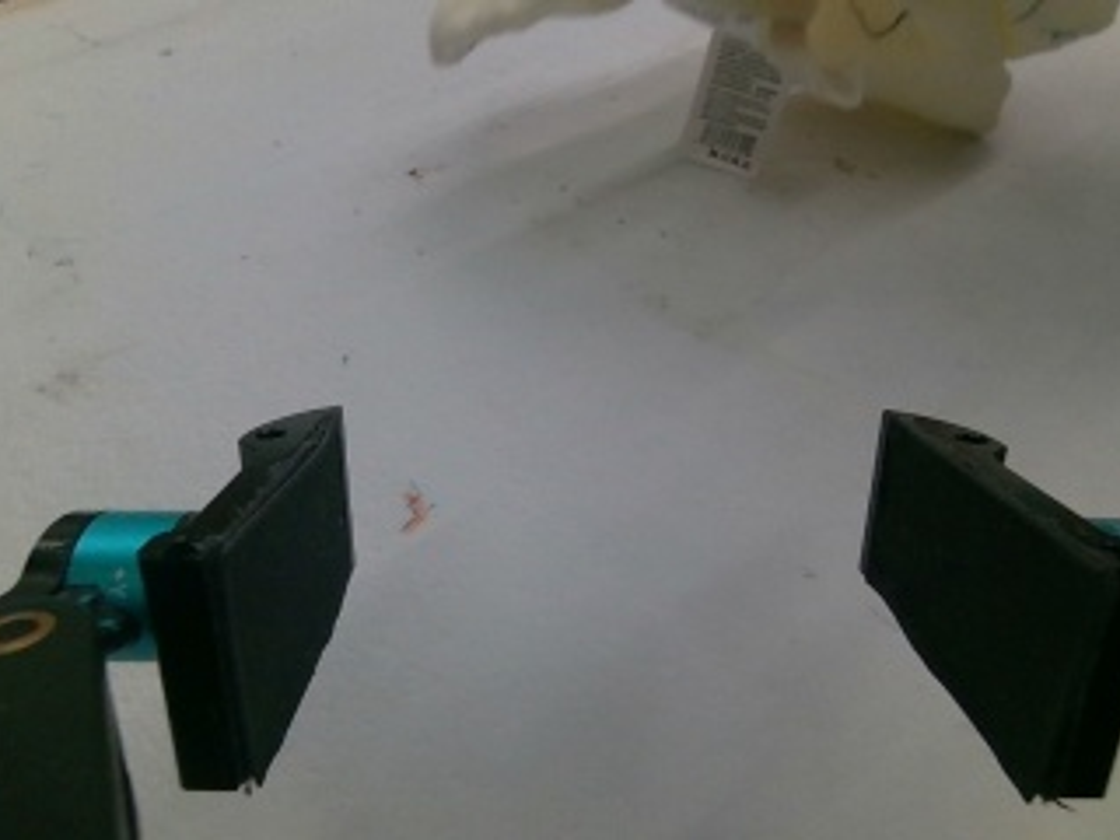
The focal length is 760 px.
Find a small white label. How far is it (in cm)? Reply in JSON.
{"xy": [740, 96], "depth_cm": 25.6}
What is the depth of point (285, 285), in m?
0.226
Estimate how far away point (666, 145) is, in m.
0.274
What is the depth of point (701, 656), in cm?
14.8
